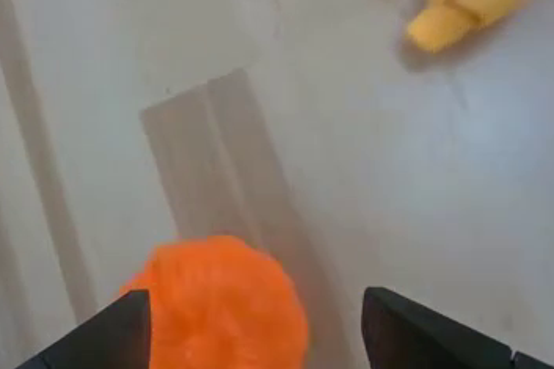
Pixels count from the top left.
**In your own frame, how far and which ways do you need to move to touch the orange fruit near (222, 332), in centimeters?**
left 0.8 centimeters, down 1.4 centimeters, forward 1.3 centimeters

